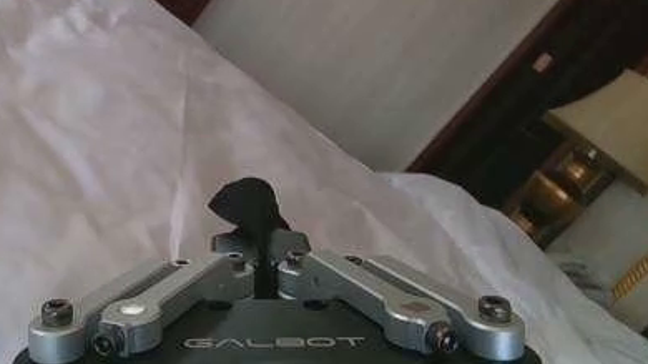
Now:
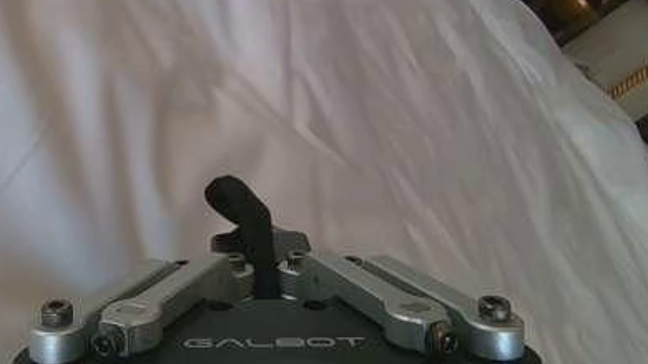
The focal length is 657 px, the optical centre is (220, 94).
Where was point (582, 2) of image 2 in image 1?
[562, 195]
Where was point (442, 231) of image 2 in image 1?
out of view
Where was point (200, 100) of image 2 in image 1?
out of view
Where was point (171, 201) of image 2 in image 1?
out of view
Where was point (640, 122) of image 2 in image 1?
out of view
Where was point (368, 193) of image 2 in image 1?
out of view
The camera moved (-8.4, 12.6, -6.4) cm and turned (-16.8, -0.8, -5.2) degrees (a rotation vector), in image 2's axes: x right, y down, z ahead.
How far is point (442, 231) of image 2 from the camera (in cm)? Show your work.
Same point in image 1: out of view, so can't triangulate
Depth: about 44.8 cm
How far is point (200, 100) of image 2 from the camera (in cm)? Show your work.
Same point in image 1: out of view, so can't triangulate
Depth: about 32.2 cm
